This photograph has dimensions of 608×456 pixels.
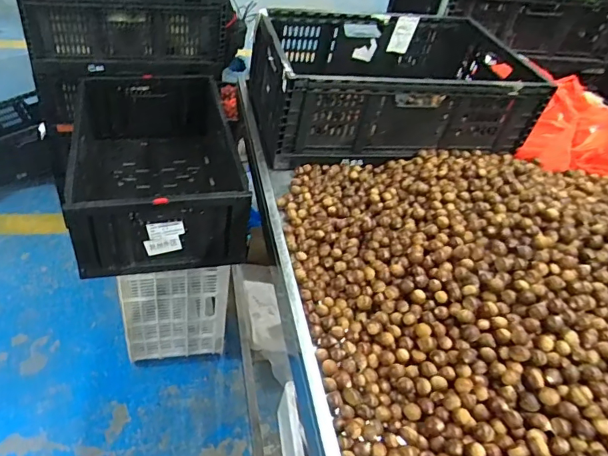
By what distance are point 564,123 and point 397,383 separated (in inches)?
32.43

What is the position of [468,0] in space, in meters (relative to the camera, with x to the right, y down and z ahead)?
(0.408, -0.583, 1.268)

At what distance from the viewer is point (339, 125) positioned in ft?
3.30

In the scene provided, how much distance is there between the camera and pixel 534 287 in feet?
2.50

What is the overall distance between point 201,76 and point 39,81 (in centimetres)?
49.0

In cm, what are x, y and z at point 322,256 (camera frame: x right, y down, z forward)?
(2.7, 5.0, 84.7)

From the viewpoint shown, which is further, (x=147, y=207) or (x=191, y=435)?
(x=191, y=435)

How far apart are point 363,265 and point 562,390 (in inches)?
12.51

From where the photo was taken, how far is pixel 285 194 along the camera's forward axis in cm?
97.3

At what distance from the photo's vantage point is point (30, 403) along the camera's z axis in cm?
135.4

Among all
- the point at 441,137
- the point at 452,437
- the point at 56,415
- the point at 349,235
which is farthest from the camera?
the point at 56,415

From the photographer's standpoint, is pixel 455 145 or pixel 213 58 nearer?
pixel 455 145

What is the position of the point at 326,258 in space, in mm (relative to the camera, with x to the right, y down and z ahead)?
(34, 53, 843)

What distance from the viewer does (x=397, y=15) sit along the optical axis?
122.9cm

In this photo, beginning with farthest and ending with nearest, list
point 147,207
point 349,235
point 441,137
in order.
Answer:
1. point 441,137
2. point 147,207
3. point 349,235

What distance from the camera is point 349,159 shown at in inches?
42.80

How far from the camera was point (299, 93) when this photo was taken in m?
0.92

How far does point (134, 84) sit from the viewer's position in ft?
4.35

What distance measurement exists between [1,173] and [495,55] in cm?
197.6

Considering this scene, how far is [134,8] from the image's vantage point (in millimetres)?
1264

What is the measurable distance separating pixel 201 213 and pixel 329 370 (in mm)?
468

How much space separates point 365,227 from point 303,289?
17.4cm

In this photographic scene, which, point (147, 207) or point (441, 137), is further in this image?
point (441, 137)
